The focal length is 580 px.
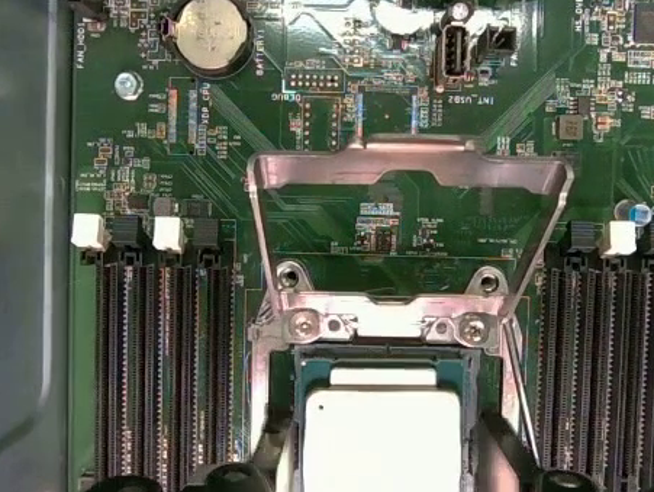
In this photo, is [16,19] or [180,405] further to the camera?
[180,405]

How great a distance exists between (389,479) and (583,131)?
0.11m

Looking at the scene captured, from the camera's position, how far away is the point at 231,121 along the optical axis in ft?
0.53

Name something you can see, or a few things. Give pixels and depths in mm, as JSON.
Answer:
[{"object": "socket", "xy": [283, 373], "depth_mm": 164}, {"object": "cpu", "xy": [383, 468], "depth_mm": 154}, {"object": "motherboard", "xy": [590, 106], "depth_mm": 157}]

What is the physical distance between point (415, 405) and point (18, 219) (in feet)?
0.37

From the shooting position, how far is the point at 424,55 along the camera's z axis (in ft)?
0.52

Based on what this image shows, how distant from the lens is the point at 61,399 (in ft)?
0.55

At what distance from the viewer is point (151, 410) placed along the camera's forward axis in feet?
0.54

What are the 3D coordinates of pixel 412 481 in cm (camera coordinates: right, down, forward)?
(2.3, 6.3, 15.4)

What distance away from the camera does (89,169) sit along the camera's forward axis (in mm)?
164

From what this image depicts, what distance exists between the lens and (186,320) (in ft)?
0.54

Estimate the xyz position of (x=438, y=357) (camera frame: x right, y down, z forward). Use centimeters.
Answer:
(3.1, 3.1, 15.7)

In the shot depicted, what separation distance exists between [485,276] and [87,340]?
0.372ft

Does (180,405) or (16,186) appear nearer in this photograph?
(16,186)

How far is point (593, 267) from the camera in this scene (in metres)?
0.15

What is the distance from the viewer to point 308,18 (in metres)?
0.16
